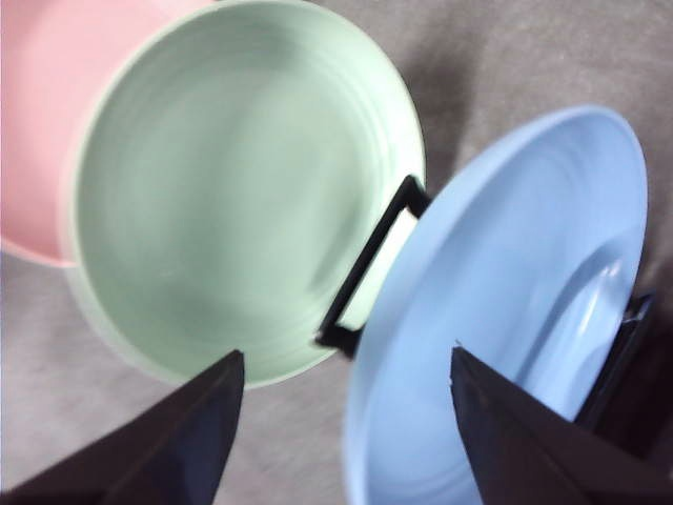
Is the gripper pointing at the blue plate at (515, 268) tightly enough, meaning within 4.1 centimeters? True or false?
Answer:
false
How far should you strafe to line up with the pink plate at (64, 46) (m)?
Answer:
left: 0.184 meters
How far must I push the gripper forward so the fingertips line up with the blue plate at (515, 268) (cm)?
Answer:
10.4 centimeters
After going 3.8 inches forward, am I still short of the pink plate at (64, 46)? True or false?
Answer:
true
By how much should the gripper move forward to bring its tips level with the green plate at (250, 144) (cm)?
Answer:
15.0 centimeters
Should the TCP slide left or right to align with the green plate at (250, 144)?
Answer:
left
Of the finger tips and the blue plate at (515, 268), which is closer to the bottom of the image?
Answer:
the finger tips
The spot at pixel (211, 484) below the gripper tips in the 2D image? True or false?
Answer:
true
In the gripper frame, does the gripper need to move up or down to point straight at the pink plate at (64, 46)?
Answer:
up
